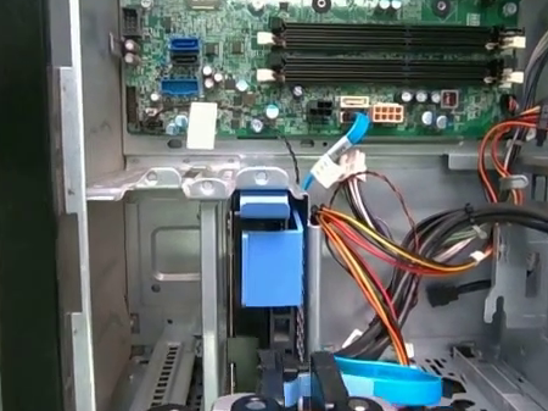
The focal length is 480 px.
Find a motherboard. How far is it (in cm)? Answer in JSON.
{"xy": [280, 5], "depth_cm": 29.1}
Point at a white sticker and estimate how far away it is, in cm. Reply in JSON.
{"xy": [201, 129], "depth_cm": 23.7}
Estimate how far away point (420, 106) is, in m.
0.300
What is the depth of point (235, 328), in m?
0.171
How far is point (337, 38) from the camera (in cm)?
29.1
